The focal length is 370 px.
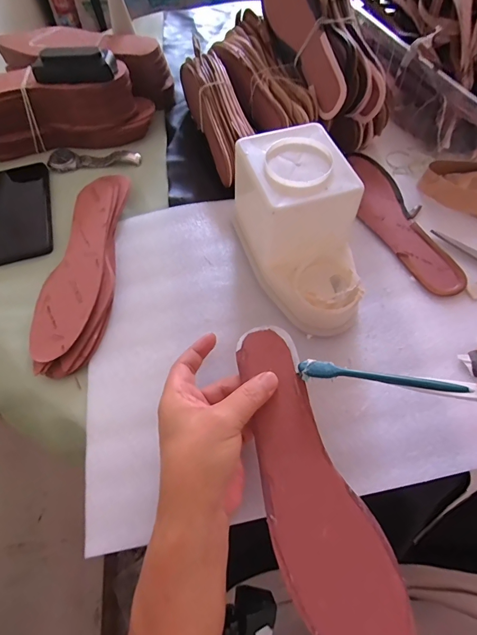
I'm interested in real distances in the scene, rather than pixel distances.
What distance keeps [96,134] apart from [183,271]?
29.1cm

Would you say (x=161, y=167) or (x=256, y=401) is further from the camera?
(x=161, y=167)

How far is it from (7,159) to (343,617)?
69.2 cm

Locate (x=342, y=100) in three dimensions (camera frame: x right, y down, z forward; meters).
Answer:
(0.129, -0.269, 0.458)

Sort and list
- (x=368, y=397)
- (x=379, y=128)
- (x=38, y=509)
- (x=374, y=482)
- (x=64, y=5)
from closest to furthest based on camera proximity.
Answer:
(x=374, y=482)
(x=368, y=397)
(x=379, y=128)
(x=38, y=509)
(x=64, y=5)

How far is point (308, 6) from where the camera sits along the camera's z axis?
0.48 m

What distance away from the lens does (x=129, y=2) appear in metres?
0.89

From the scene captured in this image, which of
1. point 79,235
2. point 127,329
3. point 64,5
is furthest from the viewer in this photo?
point 64,5

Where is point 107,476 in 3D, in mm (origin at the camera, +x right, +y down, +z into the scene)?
(-118, 144, 334)

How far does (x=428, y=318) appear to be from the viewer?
402 mm

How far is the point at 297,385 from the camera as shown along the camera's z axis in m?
0.31

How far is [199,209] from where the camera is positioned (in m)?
0.48

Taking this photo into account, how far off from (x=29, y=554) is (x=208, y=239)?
1.778 feet

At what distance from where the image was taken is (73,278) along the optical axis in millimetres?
429

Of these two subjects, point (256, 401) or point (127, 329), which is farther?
point (127, 329)

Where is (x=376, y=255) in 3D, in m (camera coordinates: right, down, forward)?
(0.166, -0.074, 0.444)

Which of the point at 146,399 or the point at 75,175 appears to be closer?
the point at 146,399

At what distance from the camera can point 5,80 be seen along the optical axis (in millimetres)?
508

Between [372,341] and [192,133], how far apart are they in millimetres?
412

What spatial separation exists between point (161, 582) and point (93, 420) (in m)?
0.17

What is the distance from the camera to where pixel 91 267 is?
429 millimetres

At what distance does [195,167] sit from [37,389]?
355 mm

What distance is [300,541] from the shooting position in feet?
0.88
